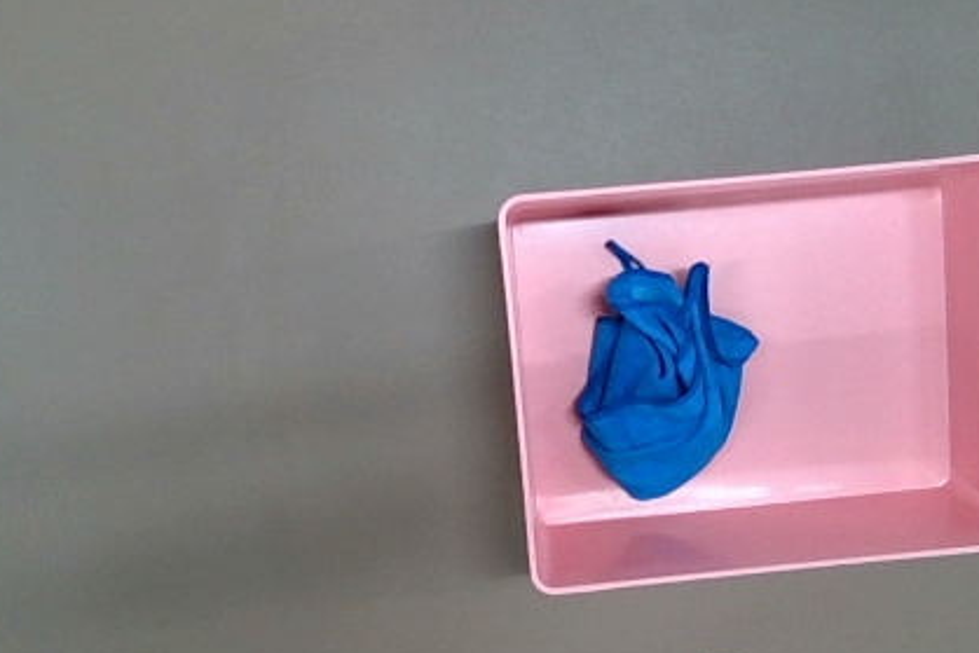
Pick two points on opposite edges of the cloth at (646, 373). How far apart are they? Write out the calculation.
True span ≈ 9.9 cm
Endpoints: (591, 363), (738, 392)
Span in pixels = √((738 - 591)² + (392 - 363)²) = 150 px
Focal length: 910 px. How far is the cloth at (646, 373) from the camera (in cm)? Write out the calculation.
Depth = focal length · true span / span in pixels = 910 · 9.9 / 150 = 60.1 cm
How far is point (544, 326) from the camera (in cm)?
62.4
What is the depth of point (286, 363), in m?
0.624
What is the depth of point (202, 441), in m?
0.630
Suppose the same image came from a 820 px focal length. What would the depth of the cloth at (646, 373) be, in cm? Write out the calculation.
Depth = focal length · true span / span in pixels = 820 · 9.9 / 150 = 54.1 cm
